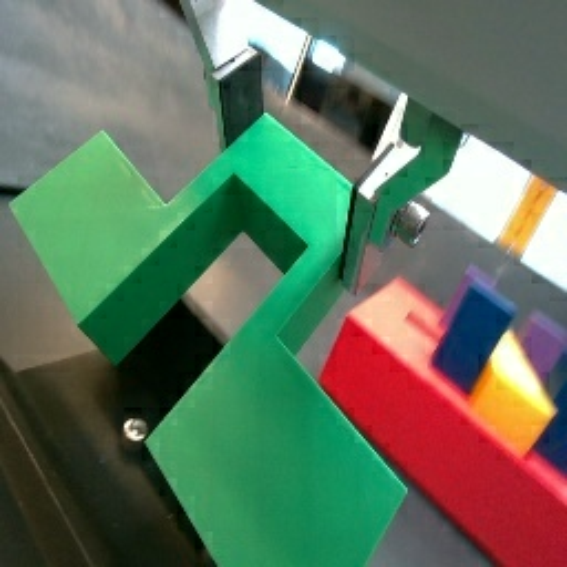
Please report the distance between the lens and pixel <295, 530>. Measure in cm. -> Approx. 9.3 centimetres
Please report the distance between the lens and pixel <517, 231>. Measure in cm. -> Approx. 48.9 centimetres
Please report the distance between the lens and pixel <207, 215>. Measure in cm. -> Approx. 14.5 centimetres
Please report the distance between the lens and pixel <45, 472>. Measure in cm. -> Approx. 9.0 centimetres
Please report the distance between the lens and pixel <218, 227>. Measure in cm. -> Approx. 15.4 centimetres
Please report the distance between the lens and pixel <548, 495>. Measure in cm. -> Approx. 20.5 centimetres
